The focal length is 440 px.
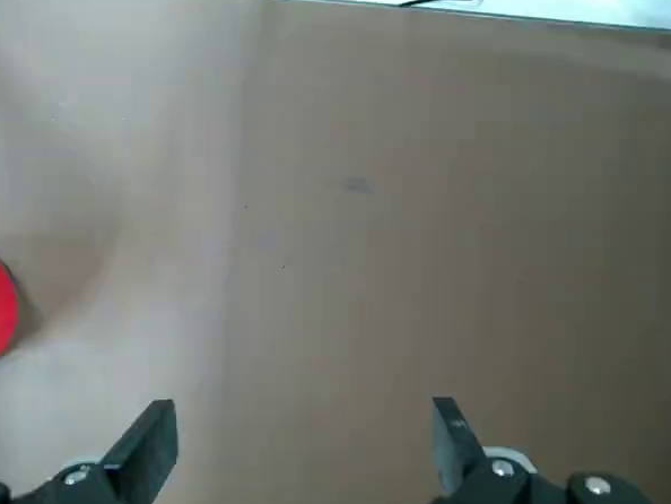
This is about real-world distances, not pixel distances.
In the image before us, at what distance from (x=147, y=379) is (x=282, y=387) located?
198 millimetres

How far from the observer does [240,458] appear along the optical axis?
642 millimetres

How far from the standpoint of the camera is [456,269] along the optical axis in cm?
64.6

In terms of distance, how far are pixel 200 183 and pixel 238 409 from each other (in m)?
0.335

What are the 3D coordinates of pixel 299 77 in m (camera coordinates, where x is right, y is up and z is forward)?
(-0.052, 0.253, 0.630)

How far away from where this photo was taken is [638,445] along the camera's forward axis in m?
0.663

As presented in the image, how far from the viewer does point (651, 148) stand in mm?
652

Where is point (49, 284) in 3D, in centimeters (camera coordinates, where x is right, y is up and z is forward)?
(-41.5, -4.7, 62.5)

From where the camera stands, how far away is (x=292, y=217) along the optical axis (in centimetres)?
63.5

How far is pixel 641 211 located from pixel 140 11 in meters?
0.792

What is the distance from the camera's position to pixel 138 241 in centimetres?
62.8

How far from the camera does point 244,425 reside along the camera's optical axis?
0.641 m

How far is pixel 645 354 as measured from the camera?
2.167 ft

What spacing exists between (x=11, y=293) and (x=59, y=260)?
0.074 metres

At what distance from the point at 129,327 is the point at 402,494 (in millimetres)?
474

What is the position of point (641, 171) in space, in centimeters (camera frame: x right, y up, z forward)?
(45.7, 12.1, 65.3)

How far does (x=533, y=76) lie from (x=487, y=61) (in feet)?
0.238

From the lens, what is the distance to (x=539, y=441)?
0.657 m
